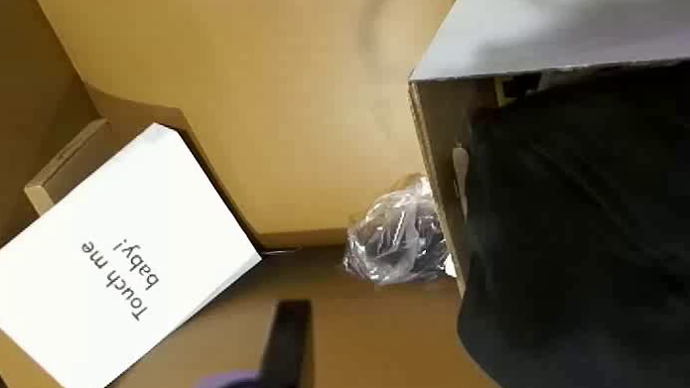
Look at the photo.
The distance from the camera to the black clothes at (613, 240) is 526 millimeters.
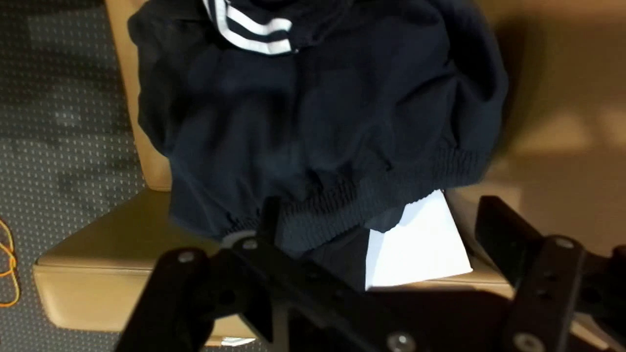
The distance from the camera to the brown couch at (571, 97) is 266 millimeters.
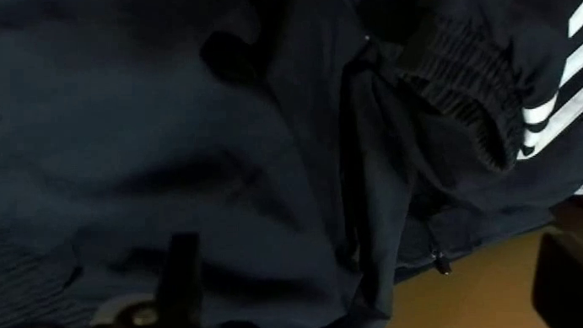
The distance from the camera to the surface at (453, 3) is 341 millimeters.
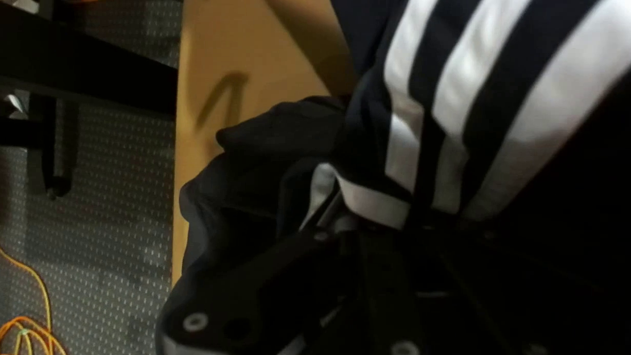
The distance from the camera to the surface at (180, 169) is 420 millimeters.
